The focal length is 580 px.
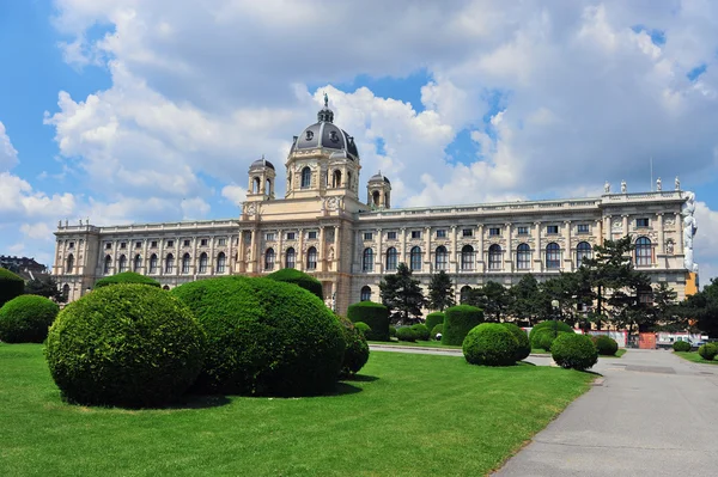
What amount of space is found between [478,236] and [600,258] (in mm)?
19309

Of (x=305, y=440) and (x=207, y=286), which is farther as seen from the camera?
(x=207, y=286)

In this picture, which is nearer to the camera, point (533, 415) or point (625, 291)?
point (533, 415)

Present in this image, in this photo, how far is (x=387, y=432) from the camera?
937 centimetres

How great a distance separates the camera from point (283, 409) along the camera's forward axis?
1106 centimetres

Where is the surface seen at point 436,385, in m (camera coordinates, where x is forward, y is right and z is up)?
(16.75, 2.24, -4.27)

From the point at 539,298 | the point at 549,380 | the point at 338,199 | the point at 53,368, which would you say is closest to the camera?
the point at 53,368

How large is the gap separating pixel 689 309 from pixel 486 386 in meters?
42.7

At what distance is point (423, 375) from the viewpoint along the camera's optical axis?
1931 cm

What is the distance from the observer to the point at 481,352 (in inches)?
945

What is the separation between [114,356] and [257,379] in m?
3.22

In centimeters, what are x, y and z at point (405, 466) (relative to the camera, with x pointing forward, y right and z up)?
(747, 60, -296)

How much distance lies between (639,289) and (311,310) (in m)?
48.7

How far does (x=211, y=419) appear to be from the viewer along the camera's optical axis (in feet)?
32.4

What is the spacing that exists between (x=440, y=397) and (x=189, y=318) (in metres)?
6.52

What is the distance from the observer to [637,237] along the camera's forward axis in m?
62.3

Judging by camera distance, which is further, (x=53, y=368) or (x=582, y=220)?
(x=582, y=220)

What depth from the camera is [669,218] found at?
201ft

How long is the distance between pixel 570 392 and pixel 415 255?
59262 millimetres

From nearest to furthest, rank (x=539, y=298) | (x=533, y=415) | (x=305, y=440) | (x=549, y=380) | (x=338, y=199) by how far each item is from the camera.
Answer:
(x=305, y=440), (x=533, y=415), (x=549, y=380), (x=539, y=298), (x=338, y=199)

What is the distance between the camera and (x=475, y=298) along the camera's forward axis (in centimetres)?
6022

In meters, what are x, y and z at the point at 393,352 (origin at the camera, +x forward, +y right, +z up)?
(30.14, 1.78, -5.94)

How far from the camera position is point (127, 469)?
6.82 metres
